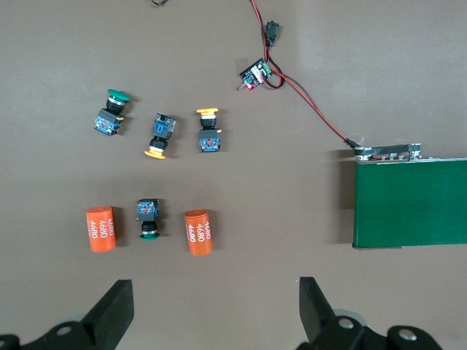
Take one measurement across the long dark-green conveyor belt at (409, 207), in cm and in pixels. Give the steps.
True size ≈ 17.6 cm
Edges: (409, 144), (409, 246)
Size in pixels = 246 − 144 = 102 px
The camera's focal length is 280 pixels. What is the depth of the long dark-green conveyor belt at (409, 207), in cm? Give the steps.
Distance from the camera = focal length × true size ÷ size in pixels = 280 × 17.6 ÷ 102 = 48.3 cm
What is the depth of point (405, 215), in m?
0.48
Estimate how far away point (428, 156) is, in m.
0.53
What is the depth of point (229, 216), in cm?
56.8
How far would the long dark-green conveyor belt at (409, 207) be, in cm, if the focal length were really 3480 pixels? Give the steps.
Distance from the camera = focal length × true size ÷ size in pixels = 3480 × 17.6 ÷ 102 = 600.5 cm
